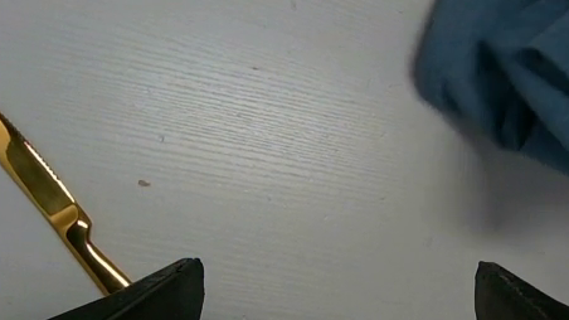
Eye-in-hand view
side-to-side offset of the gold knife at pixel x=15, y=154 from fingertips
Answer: left: 186 mm
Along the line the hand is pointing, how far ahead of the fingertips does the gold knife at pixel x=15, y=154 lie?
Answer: 118 mm
